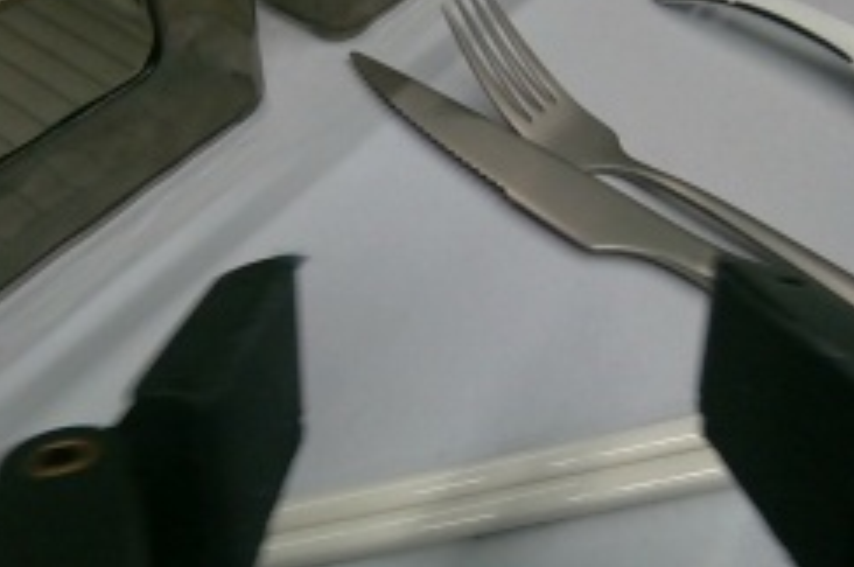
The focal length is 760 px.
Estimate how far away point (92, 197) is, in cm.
18.0
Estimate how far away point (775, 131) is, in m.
0.225
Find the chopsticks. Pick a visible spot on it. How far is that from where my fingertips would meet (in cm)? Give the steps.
Where the fingertips would meet: pixel (502, 313), depth ≈ 11.4 cm
Chopsticks: pixel (484, 484), depth ≈ 15.4 cm
Ahead = object depth − fingertip depth = 15.4 − 11.4 = 4.0 cm
Right of the fingertips ≈ 0.0 cm
Down from the fingertips ≈ 3.7 cm
Distance = √(ahead² + right² + down²) = √(4.0² + 0.0² + 3.7²) = 5.4 cm
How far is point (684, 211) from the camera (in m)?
0.203
